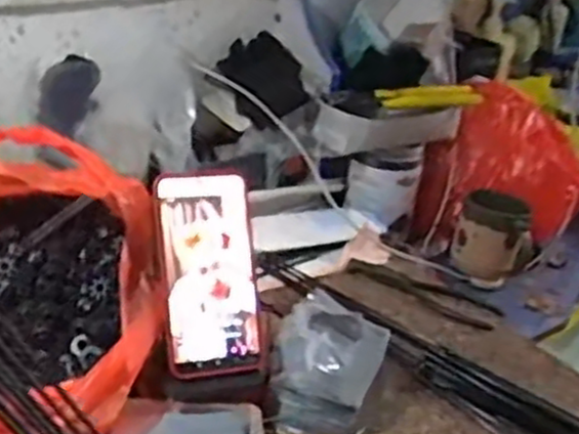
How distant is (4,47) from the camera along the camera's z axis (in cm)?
86.4

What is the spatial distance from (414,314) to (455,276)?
16.8cm

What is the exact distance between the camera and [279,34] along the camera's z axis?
1059mm

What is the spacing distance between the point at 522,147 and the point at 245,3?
1.316 ft

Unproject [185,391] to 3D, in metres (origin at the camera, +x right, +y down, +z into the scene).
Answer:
(-0.082, 0.138, 0.630)

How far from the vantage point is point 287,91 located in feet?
3.122

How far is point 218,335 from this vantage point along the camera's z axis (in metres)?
0.642

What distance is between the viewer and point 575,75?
1291mm

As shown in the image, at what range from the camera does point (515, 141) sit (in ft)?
3.450

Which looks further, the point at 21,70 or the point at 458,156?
the point at 458,156

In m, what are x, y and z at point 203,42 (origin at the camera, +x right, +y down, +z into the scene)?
(-0.109, -0.221, 1.011)

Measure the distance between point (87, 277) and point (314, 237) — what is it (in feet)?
1.130

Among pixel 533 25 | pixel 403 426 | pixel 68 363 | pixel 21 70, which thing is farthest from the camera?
pixel 533 25

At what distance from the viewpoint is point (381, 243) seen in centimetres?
95.8

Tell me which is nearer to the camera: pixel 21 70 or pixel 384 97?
pixel 21 70

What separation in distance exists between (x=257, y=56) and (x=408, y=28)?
206mm

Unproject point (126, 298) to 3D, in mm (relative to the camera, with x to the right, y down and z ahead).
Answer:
(-128, 64, 627)

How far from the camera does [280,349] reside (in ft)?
2.167

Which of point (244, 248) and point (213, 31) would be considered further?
point (213, 31)

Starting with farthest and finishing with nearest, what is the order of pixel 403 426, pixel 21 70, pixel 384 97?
1. pixel 384 97
2. pixel 21 70
3. pixel 403 426

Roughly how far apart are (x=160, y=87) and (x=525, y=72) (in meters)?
0.716

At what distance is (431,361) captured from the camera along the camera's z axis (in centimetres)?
77.0

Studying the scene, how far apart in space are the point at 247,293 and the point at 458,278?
418mm
